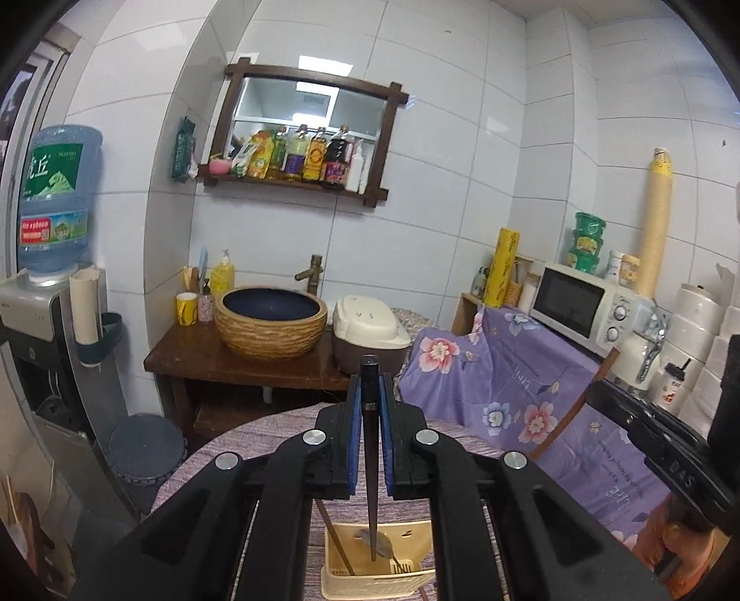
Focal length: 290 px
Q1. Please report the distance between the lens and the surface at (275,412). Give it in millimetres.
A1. 980

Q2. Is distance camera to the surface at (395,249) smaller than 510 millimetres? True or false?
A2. false

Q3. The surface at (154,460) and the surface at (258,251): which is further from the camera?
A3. surface at (258,251)

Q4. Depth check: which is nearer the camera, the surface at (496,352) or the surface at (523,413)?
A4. surface at (523,413)

